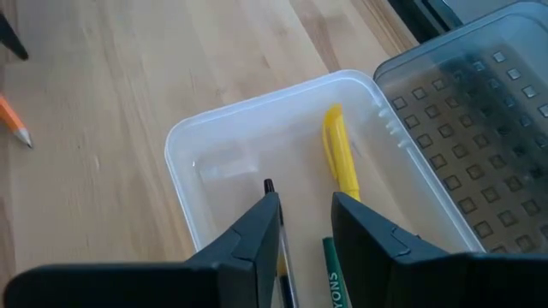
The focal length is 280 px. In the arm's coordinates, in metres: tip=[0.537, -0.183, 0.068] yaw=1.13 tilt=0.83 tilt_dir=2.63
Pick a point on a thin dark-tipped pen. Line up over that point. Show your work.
Thin dark-tipped pen: pixel (286, 260)
Where the gripper would land: (287, 234)
Gap right in the image: about -0.002 m
Gap up in the image: about -0.015 m
Image right, in the arm's axes = (cos(yaw), sin(yaw)) = (cos(1.13), sin(1.13)) = (0.427, 0.904)
Image up, in the arm's axes = (-sin(yaw), cos(yaw)) = (-0.904, 0.427)
Move = gap right * image right + gap up * image up = -0.002 * (0.427, 0.904) + (-0.015) * (-0.904, 0.427) = (0.013, -0.008) m
New position = tip + move = (0.537, -0.183) + (0.013, -0.008) = (0.550, -0.191) m
Length of the move = sqrt(0.013^2 + (-0.008)^2) = 0.015 m
Already lined up (within 0.02 m)? 0.015 < 0.02, so yes
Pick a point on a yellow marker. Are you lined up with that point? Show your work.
Yellow marker: pixel (341, 156)
Where the gripper would land: (287, 234)
Gap right in the image: about 0.035 m
Gap up in the image: about 0.048 m
Image right, in the arm's axes = (cos(yaw), sin(yaw)) = (cos(1.13), sin(1.13)) = (0.427, 0.904)
Image up, in the arm's axes = (-sin(yaw), cos(yaw)) = (-0.904, 0.427)
Move = gap right * image right + gap up * image up = 0.035 * (0.427, 0.904) + 0.048 * (-0.904, 0.427) = (-0.028, 0.052) m
New position = tip + move = (0.537, -0.183) + (-0.028, 0.052) = (0.509, -0.131) m
Length of the move = sqrt((-0.028)^2 + 0.052^2) = 0.059 m
Lined up (within 0.02 m)? 0.059 >= 0.02, so no
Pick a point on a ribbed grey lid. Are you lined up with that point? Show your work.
Ribbed grey lid: pixel (479, 111)
Where the gripper would land: (287, 234)
Gap right in the image: about 0.140 m
Gap up in the image: about 0.086 m
Image right, in the arm's axes = (cos(yaw), sin(yaw)) = (cos(1.13), sin(1.13)) = (0.427, 0.904)
Image up, in the arm's axes = (-sin(yaw), cos(yaw)) = (-0.904, 0.427)
Move = gap right * image right + gap up * image up = 0.140 * (0.427, 0.904) + 0.086 * (-0.904, 0.427) = (-0.018, 0.163) m
New position = tip + move = (0.537, -0.183) + (-0.018, 0.163) = (0.519, -0.020) m
Length of the move = sqrt((-0.018)^2 + 0.163^2) = 0.164 m
Lined up (within 0.02 m)? 0.164 >= 0.02, so no
